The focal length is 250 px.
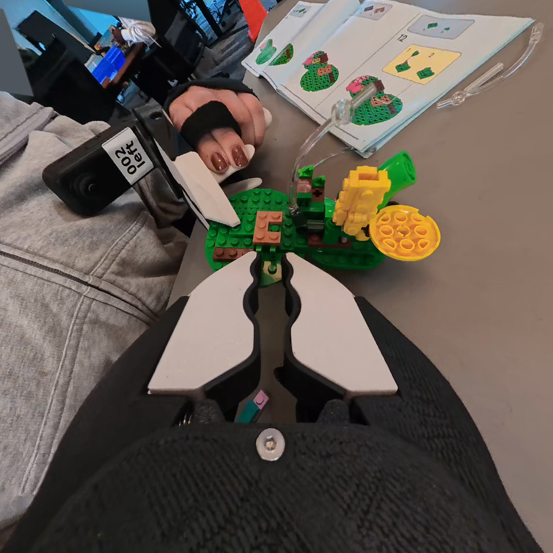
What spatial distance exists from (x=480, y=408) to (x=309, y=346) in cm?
8.7

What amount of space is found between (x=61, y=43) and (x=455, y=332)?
7.219ft

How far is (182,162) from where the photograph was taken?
0.495ft

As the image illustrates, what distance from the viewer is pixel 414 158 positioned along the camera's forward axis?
16.8 cm

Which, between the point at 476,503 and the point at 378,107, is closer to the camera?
the point at 476,503

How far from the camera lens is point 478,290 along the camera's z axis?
12.2 cm

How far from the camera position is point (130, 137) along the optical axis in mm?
214

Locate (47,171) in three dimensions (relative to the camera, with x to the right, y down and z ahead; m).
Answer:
(-0.177, -0.081, 0.189)

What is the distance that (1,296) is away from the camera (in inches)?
6.71

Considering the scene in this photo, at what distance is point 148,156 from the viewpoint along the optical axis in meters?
0.233

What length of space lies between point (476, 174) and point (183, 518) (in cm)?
19.1

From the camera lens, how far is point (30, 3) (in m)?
3.727

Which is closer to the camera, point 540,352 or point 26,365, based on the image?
point 540,352

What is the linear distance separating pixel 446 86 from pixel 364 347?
207 mm

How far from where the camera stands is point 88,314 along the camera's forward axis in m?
0.201

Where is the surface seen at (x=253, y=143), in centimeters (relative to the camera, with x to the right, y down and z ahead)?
(-2.0, -11.2, 20.8)

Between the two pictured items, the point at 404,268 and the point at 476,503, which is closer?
the point at 476,503
